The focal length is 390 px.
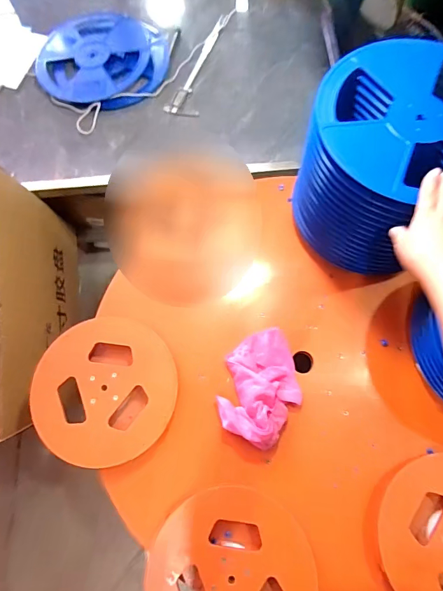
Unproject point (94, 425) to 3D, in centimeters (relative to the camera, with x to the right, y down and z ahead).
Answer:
(-23.4, 23.9, 72.0)

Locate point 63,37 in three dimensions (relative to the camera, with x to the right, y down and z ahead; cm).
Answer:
(-43.6, -71.0, 107.8)

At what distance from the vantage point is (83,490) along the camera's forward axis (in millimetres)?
1256

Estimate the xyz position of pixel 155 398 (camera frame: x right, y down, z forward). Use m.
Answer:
(-0.125, 0.194, 0.739)

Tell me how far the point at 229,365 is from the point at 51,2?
3.846 ft

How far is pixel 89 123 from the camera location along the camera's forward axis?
1.006 m

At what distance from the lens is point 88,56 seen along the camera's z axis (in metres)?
1.043

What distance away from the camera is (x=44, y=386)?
735mm

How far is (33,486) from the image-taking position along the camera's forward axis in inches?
46.96

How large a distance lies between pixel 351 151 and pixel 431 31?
1.429 meters

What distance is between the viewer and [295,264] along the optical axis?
0.840 metres

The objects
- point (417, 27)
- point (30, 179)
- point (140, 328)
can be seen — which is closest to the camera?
point (140, 328)

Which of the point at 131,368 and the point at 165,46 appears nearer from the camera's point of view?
the point at 131,368

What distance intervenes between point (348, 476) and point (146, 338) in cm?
45.9

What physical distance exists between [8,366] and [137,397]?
0.260m

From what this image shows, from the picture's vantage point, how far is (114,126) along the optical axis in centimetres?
101.0

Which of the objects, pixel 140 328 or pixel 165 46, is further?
pixel 165 46

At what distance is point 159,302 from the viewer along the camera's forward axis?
0.813m

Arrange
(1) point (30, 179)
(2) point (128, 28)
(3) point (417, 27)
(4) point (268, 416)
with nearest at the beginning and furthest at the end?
(4) point (268, 416) < (1) point (30, 179) < (2) point (128, 28) < (3) point (417, 27)

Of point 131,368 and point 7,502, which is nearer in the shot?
point 131,368

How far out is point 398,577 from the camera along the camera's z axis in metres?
0.642

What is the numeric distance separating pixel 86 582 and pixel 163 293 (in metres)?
0.987

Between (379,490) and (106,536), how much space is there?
940 millimetres
